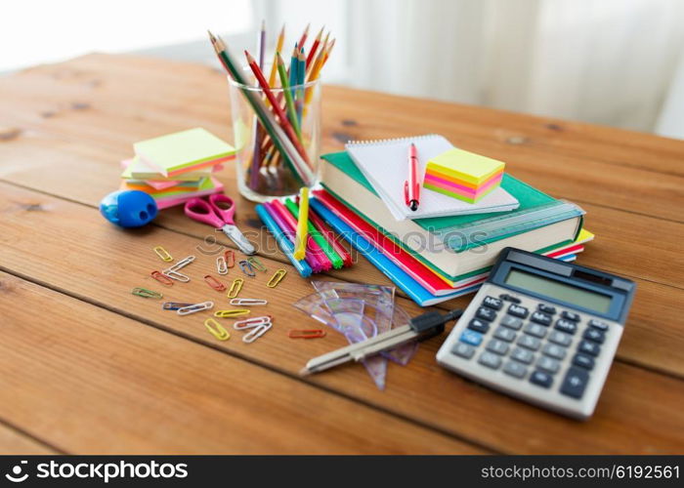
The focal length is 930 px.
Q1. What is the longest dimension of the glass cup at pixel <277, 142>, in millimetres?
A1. Around 119 millimetres, longest side.

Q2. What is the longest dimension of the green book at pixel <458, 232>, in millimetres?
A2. Around 204 millimetres, longest side.

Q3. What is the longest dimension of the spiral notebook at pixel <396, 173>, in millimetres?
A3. Around 151 millimetres, longest side.

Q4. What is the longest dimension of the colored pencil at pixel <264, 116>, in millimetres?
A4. Around 158 millimetres, longest side.

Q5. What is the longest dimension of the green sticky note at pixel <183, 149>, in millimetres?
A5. Around 90 millimetres, longest side.

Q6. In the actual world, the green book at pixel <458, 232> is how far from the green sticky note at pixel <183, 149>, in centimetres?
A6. approx 29.5 centimetres

